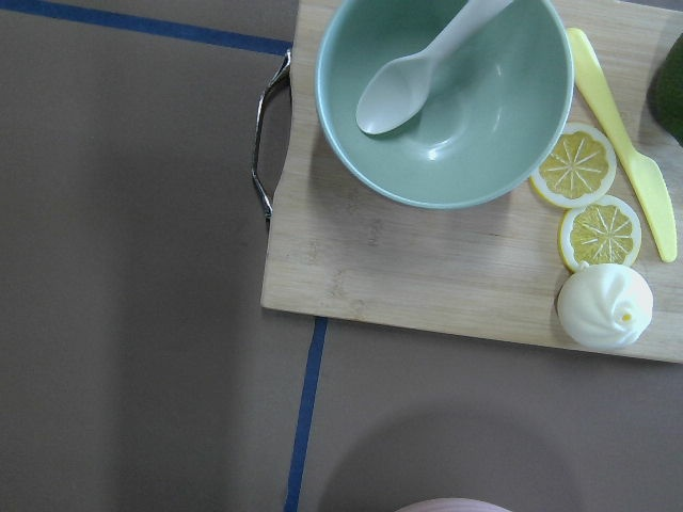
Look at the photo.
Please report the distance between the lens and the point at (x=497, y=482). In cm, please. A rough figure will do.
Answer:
Around 37 centimeters.
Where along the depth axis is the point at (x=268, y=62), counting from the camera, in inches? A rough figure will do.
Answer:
Looks like 13 inches.
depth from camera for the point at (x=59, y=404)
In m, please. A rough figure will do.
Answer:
About 0.35 meters from the camera.
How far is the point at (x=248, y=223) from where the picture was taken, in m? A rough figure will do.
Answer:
Close to 0.35 meters.
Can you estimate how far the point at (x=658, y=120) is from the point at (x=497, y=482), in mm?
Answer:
I'd say 286 millimeters.
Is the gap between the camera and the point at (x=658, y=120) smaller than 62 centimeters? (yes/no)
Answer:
yes
